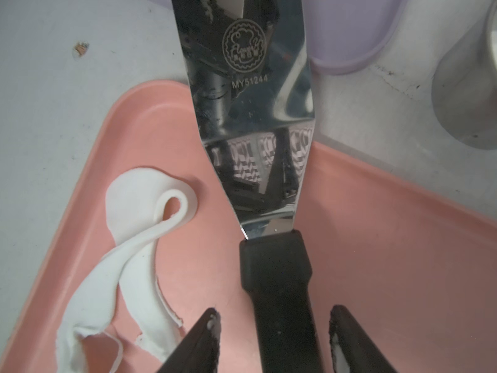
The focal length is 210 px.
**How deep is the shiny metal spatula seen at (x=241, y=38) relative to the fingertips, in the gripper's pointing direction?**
That'd be 49mm.

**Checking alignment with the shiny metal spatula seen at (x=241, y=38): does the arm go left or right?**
Left!

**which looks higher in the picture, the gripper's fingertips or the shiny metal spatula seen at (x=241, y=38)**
In the picture, the shiny metal spatula seen at (x=241, y=38) appears higher than the gripper's fingertips.

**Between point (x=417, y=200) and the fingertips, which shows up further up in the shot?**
In the shot, point (x=417, y=200) appears further up.

